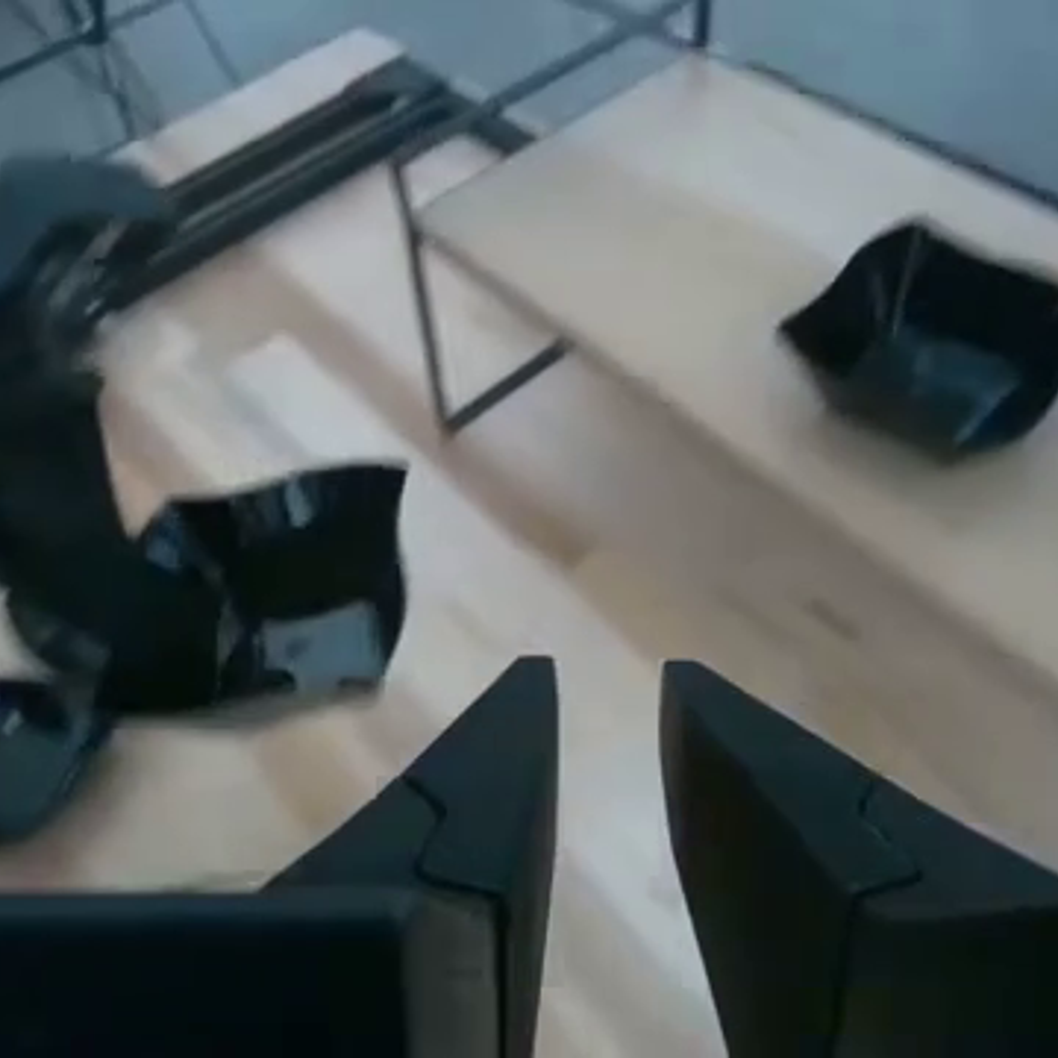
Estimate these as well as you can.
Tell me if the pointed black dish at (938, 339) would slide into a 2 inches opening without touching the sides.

No.

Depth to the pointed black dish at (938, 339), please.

Looking through the camera, the pointed black dish at (938, 339) is about 13.9 inches away.

